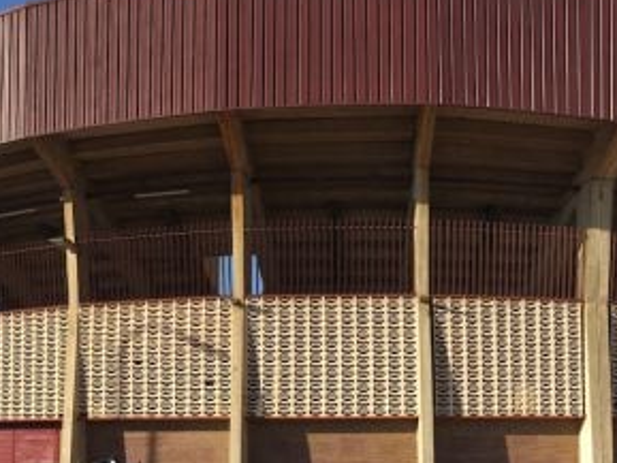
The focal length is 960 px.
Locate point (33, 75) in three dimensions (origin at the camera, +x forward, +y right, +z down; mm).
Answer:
(21413, -5914, -3348)

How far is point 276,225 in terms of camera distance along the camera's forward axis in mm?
22263

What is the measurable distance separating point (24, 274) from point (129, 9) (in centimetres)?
683

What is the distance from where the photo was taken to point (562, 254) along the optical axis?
68.3 feet

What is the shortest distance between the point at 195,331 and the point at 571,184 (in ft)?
30.8

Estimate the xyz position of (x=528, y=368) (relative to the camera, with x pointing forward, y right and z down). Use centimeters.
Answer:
(1967, 458, 284)

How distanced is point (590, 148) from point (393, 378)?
6.71 m

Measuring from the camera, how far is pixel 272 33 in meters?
19.6

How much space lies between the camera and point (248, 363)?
19465 millimetres

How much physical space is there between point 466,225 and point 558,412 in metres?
4.37

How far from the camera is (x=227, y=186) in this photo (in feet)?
77.5

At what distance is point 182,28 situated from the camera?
2011 centimetres

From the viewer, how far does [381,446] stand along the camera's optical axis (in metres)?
19.3

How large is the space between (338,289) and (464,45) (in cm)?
580

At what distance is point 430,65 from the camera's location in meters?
19.1

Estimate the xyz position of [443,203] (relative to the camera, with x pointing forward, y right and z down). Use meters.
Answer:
(24.13, 3.40, -0.70)

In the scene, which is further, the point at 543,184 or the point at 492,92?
the point at 543,184

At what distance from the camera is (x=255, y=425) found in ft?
64.3

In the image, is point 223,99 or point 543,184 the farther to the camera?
point 543,184

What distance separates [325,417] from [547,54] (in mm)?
8637
